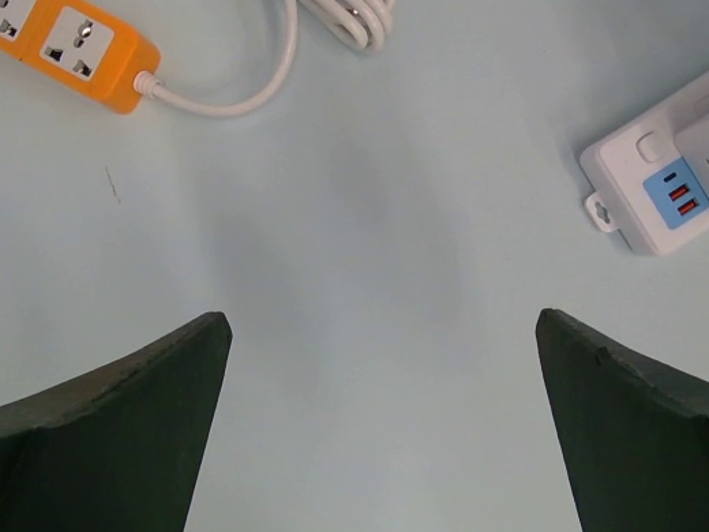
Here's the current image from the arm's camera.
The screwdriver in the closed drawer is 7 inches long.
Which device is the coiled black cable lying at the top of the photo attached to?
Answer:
The cable is white, not black; it seems to belong to the orange power strip
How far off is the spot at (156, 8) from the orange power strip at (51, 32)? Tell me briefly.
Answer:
Just about 2.5 in.
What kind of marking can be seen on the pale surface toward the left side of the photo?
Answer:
A short, thin dark line
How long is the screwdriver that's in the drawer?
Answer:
7 inches
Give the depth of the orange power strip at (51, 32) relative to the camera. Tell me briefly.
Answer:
Roughly 12.4 in from the viewpoint.
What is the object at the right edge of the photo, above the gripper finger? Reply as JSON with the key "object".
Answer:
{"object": "white power strip with USB ports"}
